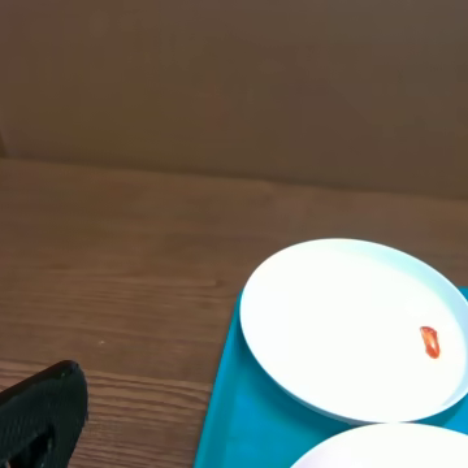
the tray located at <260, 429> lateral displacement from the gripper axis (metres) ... 0.02 left
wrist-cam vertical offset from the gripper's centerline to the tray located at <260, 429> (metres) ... 0.16 down
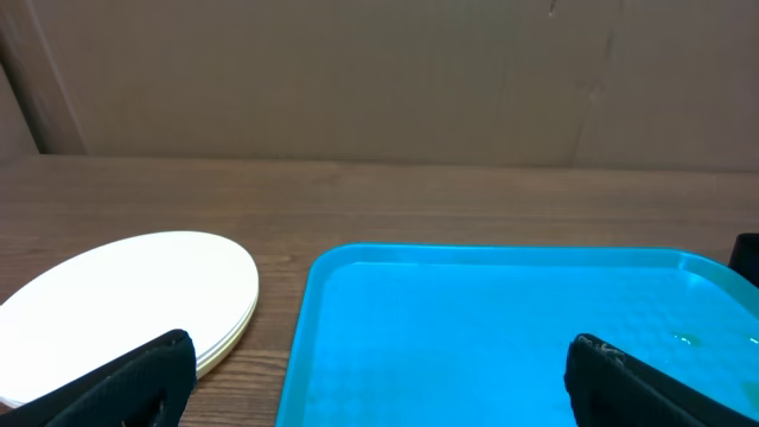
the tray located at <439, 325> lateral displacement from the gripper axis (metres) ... 0.05 right
